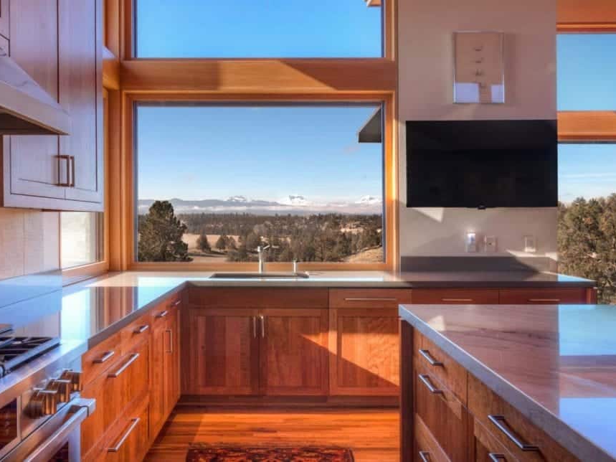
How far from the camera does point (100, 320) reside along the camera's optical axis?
6.22 feet

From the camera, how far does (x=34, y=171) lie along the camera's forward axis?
1.77 meters

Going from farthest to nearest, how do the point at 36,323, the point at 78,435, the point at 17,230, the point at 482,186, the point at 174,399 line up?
the point at 482,186 > the point at 174,399 > the point at 17,230 > the point at 36,323 > the point at 78,435

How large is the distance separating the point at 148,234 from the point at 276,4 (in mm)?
2112

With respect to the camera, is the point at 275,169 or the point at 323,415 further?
the point at 275,169

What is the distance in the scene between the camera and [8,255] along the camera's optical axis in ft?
6.98

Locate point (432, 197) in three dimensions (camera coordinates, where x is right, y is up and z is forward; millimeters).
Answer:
(939, 251, 3713)

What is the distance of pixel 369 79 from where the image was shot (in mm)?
3754

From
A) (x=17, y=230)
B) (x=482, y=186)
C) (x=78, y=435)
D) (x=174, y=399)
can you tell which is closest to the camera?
(x=78, y=435)

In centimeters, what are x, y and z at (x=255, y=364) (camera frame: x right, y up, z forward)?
(-35, -88, 323)

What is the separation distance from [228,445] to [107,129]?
248 centimetres

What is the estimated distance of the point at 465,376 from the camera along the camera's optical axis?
55.4 inches

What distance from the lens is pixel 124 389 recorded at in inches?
81.4

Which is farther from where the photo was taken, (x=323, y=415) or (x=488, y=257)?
(x=488, y=257)

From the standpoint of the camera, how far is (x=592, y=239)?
4042 millimetres

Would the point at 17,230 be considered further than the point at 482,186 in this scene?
No

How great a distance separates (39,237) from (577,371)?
2372 millimetres

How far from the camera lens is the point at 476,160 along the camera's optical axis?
3726 millimetres

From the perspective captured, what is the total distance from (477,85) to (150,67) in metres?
2.50

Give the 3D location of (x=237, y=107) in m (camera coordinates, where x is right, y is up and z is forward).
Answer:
(-0.57, 0.99, 3.90)

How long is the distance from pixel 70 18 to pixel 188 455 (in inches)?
88.5

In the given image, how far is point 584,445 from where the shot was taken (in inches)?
30.4

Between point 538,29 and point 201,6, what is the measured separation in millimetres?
2633
